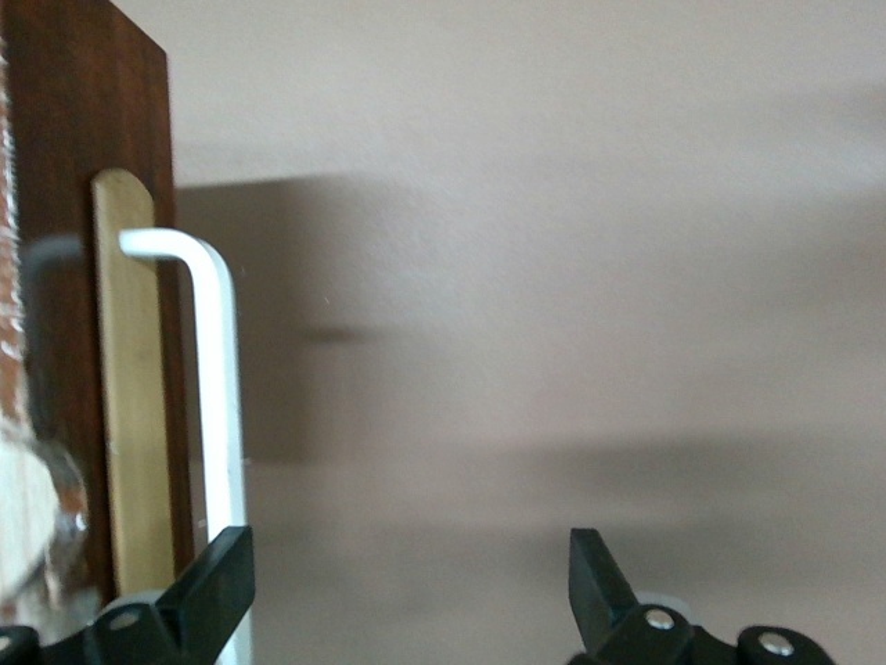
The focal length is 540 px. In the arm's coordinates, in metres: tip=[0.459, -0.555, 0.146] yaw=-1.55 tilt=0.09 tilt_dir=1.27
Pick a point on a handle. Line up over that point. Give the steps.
Handle: pixel (223, 389)
Spot straight below the gripper: (452, 427)
Gap right in the picture ≈ -0.063 m
Gap up in the picture ≈ 0.045 m
Picture right, in the arm's axes = (cos(yaw), sin(yaw)) = (cos(-1.55), sin(-1.55)) = (0.021, -1.000)
Picture up, in the arm's axes = (-sin(yaw), cos(yaw)) = (1.000, 0.021)
Move = gap right × picture right + gap up × picture up = -0.063 × (0.021, -1.000) + 0.045 × (1.000, 0.021) = (0.044, 0.064) m
Goal = tip + move = (0.459, -0.555) + (0.044, 0.064) = (0.503, -0.491) m
Length of the move = √(0.044² + 0.064²) = 0.078 m
Lined up to begin with (within 0.02 m)? 0.078 ≥ 0.02, so no
